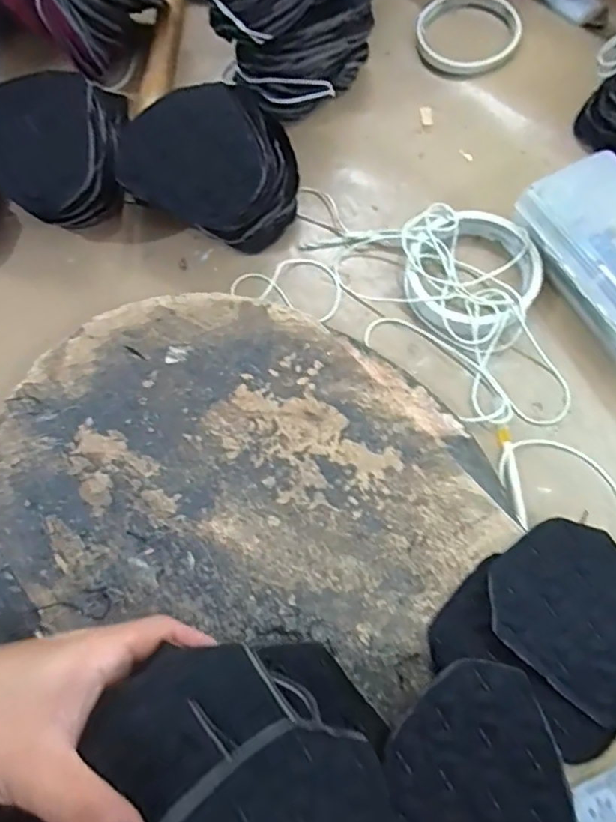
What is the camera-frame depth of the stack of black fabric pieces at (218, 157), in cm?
41.1
